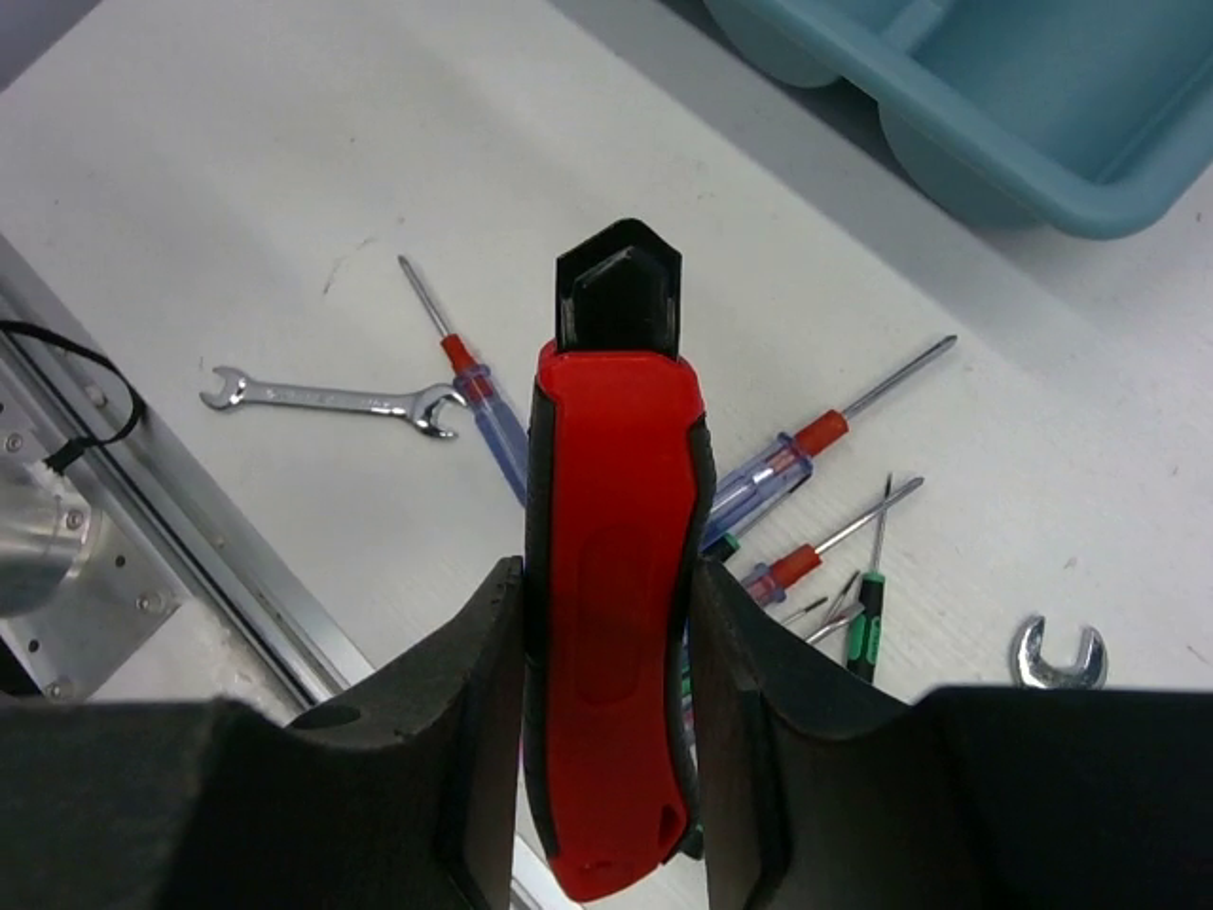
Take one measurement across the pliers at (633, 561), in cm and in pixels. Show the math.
Actual span ≈ 3.0 cm
Edge pixels: (526, 558), (694, 563)
Apparent span = √((694 − 526)² + (563 − 558)²) = 168 px
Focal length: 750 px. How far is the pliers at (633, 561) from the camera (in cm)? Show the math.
Depth = focal length × actual span ÷ apparent span = 750 × 3.0 ÷ 168 = 13.4 cm
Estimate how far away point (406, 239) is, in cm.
40.6
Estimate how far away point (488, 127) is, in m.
0.414
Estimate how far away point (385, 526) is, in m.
0.375
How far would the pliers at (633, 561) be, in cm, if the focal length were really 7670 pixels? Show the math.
Depth = focal length × actual span ÷ apparent span = 7670 × 3.0 ÷ 168 = 137.0 cm
